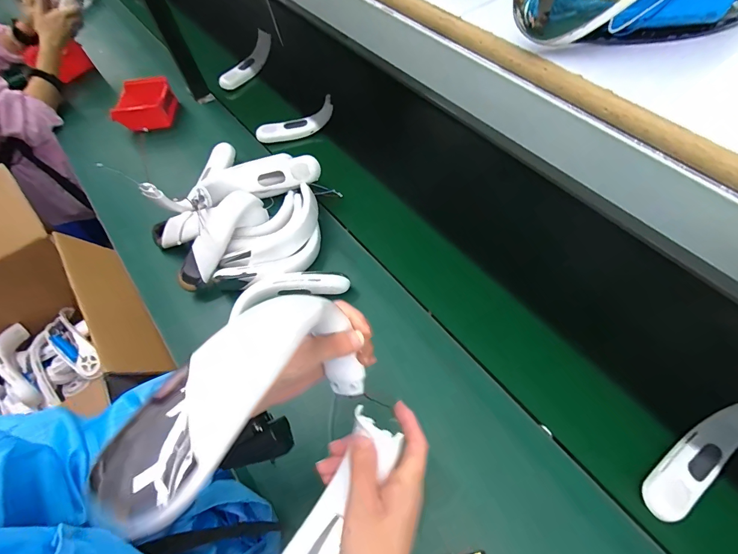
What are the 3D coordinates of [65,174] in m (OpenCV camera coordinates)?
(-0.917, -0.311, 1.081)

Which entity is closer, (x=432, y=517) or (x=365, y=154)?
(x=432, y=517)

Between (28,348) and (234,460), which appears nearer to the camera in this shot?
(234,460)

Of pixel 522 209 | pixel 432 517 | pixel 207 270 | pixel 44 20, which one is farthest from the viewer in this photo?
pixel 44 20

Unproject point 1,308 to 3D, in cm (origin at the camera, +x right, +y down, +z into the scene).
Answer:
(-71.0, 6.1, 69.1)

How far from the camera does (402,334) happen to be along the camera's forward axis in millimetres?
662

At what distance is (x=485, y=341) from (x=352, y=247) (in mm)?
492

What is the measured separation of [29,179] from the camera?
3.555 ft

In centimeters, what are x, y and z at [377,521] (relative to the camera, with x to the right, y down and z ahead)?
(0.6, 17.2, 25.2)

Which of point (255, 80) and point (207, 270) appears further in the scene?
point (255, 80)

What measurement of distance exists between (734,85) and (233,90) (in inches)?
42.52

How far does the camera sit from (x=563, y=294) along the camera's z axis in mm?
855

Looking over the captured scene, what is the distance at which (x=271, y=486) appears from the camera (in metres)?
0.519

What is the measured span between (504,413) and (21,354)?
0.949 metres

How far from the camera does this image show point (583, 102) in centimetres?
21.1

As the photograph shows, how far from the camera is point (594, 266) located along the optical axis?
805 mm

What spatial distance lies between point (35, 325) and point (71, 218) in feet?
2.087

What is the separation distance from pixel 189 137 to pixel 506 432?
100.0cm

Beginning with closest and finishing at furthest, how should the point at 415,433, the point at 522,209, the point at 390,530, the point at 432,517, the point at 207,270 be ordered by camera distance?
the point at 390,530 < the point at 415,433 < the point at 432,517 < the point at 207,270 < the point at 522,209

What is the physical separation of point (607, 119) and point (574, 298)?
2.441 ft

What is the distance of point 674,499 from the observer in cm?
47.1

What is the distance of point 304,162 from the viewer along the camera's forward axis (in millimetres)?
697

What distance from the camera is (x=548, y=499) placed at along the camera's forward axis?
1.559ft
